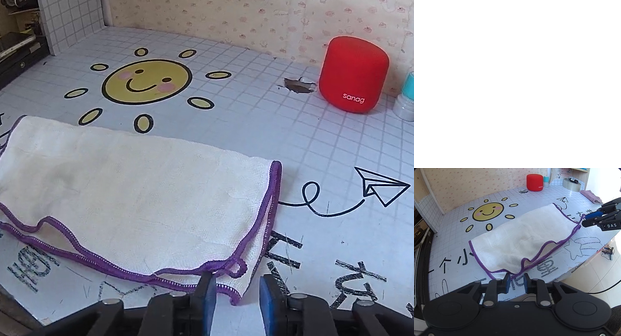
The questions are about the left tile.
I'd like the distance from the camera to the red speaker located at (353, 74). I need it in centimetres. Answer in a sentence.
Relative to the camera, the red speaker located at (353, 74) sits at a depth of 30 centimetres.
From this vantage point, how far off is the small teal-capped jar located at (411, 96) (centimetres)? Answer in a sentence.
In camera coordinates, the small teal-capped jar located at (411, 96) has a depth of 32 centimetres.
What's the depth to the point at (334, 247) (centimetres)? Answer in a sentence.
Along the camera's viewing axis, the point at (334, 247) is 22 centimetres out.
What's farther from the viewpoint: the point at (119, 157) or the point at (189, 70)? Answer in a sentence.
Between the point at (119, 157) and the point at (189, 70), the one lying at greater depth is the point at (189, 70).
